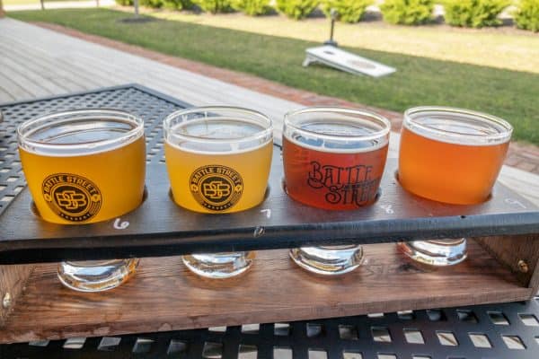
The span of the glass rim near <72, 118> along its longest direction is 69 mm.
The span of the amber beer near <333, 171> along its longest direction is 92 mm.
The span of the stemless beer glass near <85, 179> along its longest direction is 96 mm.
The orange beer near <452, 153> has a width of 61 mm.
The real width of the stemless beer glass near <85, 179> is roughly 62 mm.
